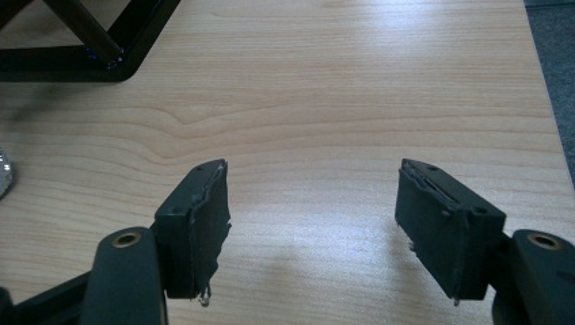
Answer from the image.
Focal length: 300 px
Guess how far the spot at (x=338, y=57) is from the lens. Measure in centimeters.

~18.2cm

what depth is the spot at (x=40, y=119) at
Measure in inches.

~8.8in

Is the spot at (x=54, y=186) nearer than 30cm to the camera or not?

yes

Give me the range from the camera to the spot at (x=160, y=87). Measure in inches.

~8.1in

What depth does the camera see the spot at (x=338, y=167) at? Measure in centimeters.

~14.6cm

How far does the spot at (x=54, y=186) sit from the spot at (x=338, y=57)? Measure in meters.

~0.195m

